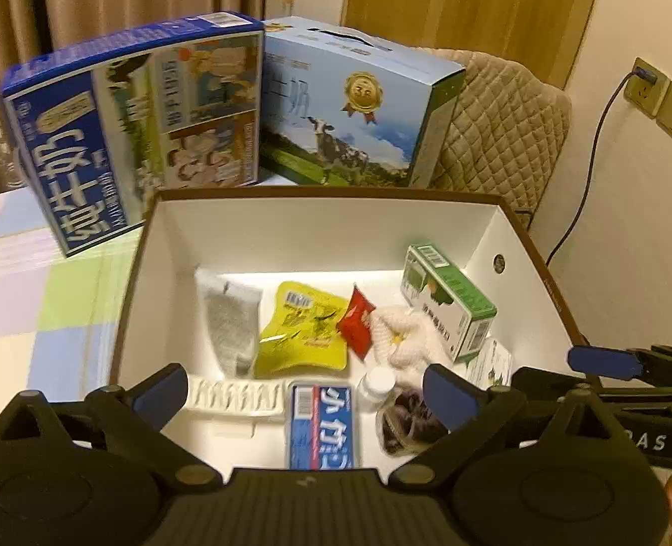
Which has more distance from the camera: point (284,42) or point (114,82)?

point (284,42)

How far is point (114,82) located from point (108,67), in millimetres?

17 mm

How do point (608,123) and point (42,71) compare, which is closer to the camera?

point (42,71)

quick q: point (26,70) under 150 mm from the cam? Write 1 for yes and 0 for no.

0

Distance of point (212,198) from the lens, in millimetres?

312 mm

